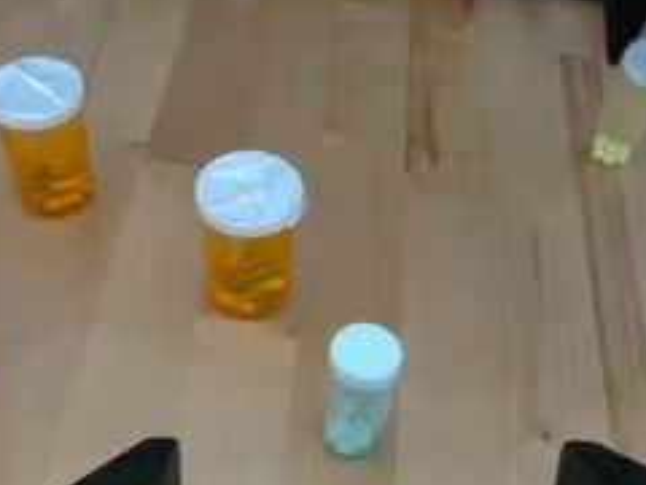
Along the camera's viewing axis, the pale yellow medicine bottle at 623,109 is 486 millimetres out.
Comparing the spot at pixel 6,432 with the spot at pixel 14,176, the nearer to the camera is the spot at pixel 6,432.
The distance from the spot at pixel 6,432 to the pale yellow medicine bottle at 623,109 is 355 millimetres.
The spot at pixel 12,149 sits 412 millimetres from the camera.
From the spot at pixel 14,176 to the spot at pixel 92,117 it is 82 millimetres.
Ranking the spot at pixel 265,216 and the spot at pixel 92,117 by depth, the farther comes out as the spot at pixel 92,117.
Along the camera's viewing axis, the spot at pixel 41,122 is 396 millimetres out.
